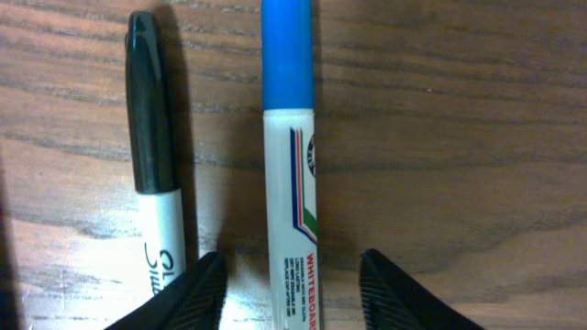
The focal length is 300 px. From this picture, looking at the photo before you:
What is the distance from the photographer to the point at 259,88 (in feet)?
0.313

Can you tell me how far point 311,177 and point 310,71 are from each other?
30 millimetres

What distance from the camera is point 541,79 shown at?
0.103 meters

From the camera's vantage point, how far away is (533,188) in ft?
0.351

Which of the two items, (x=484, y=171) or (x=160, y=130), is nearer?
(x=160, y=130)

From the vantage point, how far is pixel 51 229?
0.095 meters

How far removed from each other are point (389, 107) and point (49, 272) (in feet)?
0.410

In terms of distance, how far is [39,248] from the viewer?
9.6 centimetres

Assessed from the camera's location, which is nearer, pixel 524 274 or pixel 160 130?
pixel 160 130

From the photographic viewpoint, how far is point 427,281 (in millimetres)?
108

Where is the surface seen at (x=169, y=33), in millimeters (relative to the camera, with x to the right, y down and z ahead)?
(-38, -40, 91)

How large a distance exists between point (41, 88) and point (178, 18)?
0.047 metres

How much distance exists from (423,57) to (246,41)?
0.192 ft

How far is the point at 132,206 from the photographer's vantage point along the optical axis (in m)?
0.096

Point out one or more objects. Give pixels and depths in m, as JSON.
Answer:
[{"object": "blue-capped marker", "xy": [288, 137], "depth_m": 0.083}]

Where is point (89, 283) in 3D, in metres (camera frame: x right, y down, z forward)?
(-0.067, 0.040, 0.098)

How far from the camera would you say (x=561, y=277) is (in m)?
0.112
